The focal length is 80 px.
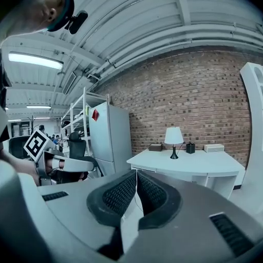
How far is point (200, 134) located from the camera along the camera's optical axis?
2.961ft

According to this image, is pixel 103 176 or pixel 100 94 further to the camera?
pixel 100 94

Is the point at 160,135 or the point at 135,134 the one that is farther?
the point at 135,134

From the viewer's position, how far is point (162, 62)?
110.1cm

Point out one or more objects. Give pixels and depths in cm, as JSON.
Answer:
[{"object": "black container", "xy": [190, 148], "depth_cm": 84.4}, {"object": "lamp", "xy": [173, 136], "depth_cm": 75.6}]

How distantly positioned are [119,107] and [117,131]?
1.331ft

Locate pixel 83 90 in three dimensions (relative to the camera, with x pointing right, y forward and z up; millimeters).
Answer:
(-1666, 2278, 1419)

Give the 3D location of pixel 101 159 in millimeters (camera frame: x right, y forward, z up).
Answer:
(-484, 1185, -453)

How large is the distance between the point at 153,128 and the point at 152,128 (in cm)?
1.3

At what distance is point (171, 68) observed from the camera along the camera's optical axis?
103.5cm

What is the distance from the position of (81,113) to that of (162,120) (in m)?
1.688

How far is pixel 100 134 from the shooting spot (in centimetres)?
113.9

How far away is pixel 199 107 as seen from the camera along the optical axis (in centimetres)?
88.7

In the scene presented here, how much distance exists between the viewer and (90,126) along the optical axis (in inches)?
50.30

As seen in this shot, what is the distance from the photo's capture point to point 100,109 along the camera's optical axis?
43.48 inches

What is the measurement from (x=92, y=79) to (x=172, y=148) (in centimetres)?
263.9

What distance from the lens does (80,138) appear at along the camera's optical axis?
4.215ft

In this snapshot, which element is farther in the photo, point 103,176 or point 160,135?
point 160,135
